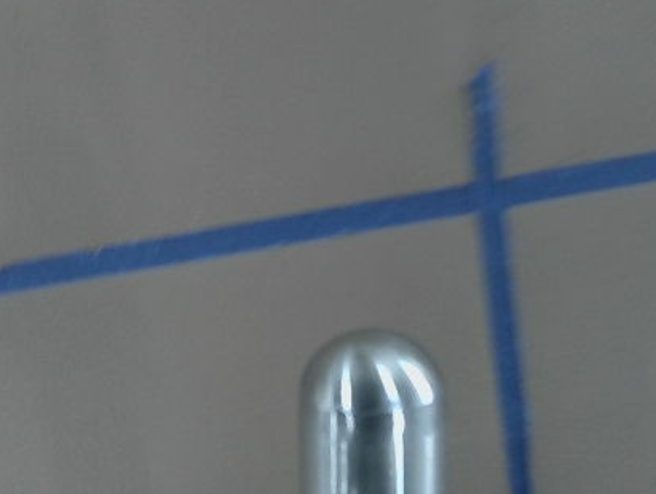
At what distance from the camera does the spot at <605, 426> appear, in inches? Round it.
Maybe 10 in.

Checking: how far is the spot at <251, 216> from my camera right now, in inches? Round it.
The camera is 10 in from the spot at <251, 216>.

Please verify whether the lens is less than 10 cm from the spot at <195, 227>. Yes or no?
No

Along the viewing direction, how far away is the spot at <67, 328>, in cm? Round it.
About 25 cm from the camera.

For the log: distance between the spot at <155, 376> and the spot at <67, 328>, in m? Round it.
approx 0.03 m

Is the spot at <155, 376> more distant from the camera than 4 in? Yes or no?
Yes

